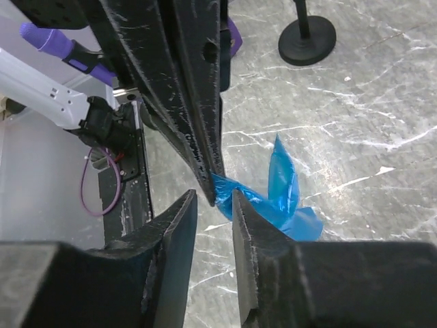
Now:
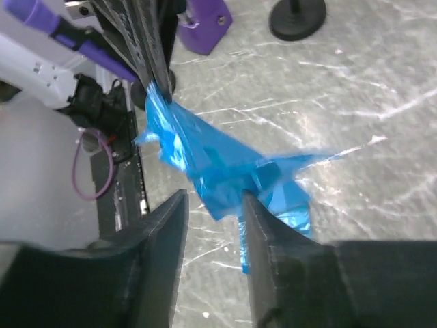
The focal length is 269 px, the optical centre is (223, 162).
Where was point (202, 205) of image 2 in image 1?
[208, 228]
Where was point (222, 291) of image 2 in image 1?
[226, 317]
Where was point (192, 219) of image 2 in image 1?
[198, 242]
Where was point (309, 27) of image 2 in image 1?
[319, 53]
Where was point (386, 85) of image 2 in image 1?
[394, 115]
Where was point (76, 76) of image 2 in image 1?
[88, 99]
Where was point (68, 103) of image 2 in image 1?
[80, 126]
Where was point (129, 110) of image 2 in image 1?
[137, 127]
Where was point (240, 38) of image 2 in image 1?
[249, 61]
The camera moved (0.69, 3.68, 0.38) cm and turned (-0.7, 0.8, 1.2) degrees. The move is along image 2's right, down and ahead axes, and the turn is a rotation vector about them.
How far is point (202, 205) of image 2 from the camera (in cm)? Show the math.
Match in image 1: (208, 228)
Lens distortion: small
With the camera's turn undone = (208, 228) rotated by (0.7, -0.8, -1.2) degrees = (206, 225)
Disparity in y = 225 - 205 = 20 px
Pixels from centre = 225 - 162 = 63 px
Depth = (focal length * move down - pixels from centre * move ahead) / disparity = (269 * 3.68 - 63 * 0.38) / 20 = (989.92 - 23.94) / 20 = 965.98 / 20 = 48.3 cm
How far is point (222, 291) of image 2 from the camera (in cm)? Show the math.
Match in image 1: (226, 317)
Lens distortion: small
With the camera's turn undone = (226, 317) rotated by (0.7, -0.8, -1.2) degrees = (225, 313)
Disparity in y = 313 - 291 = 22 px
Pixels from centre = 313 - 162 = 151 px
Depth = (focal length * move down - pixels from centre * move ahead) / disparity = (269 * 3.68 - 151 * 0.38) / 22 = (989.92 - 57.38) / 22 = 932.54 / 22 = 42.4 cm
